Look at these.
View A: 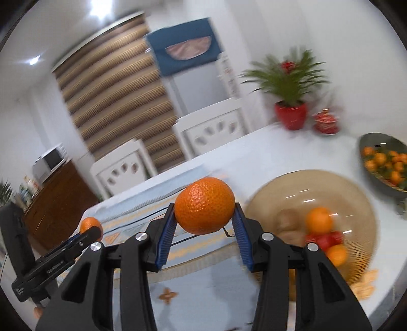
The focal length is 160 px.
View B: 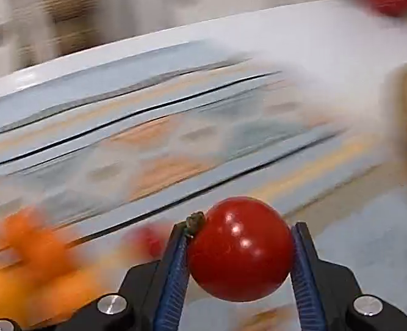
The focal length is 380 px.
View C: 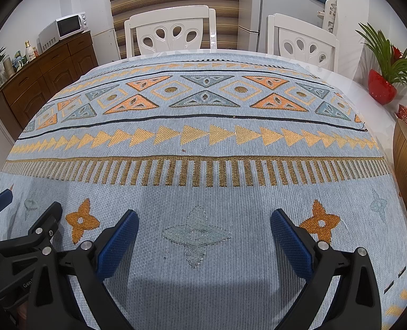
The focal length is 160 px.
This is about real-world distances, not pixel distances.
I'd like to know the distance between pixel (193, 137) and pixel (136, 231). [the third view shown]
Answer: Going straight from pixel (193, 137) to pixel (136, 231) covers 3.9 in.
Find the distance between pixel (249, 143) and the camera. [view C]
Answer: The distance from the camera to pixel (249, 143) is 6.0 in.
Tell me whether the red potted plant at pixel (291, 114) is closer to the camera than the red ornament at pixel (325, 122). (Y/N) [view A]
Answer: N
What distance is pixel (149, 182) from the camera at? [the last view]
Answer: The distance from the camera to pixel (149, 182) is 5.0 in.
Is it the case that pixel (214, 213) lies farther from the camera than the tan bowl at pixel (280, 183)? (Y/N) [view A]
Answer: N
